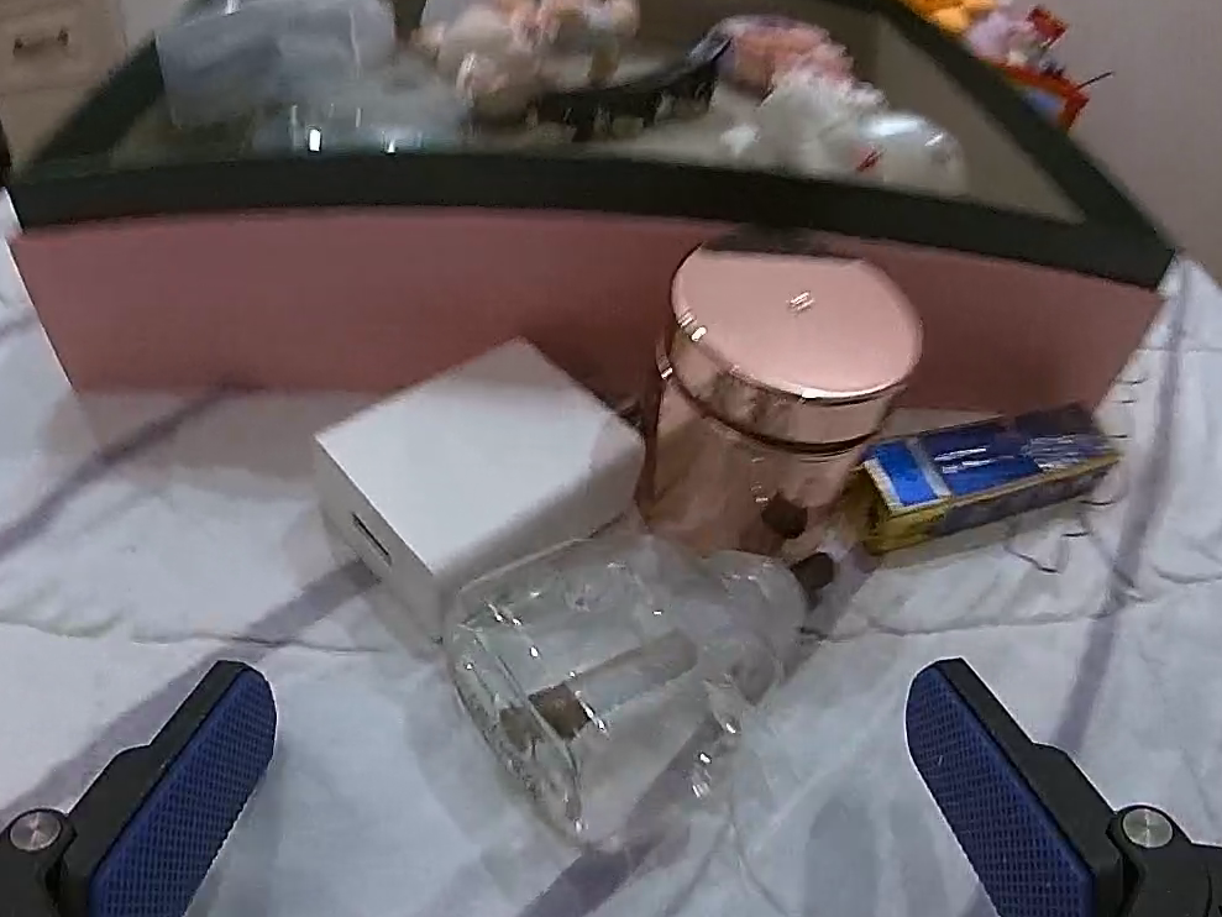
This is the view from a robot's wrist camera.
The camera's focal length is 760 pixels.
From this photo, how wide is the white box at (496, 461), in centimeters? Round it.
5 centimeters or so.
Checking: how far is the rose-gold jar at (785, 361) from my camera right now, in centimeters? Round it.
It's about 12 centimeters away.
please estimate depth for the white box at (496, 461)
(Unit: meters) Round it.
I'd estimate 0.13 meters.
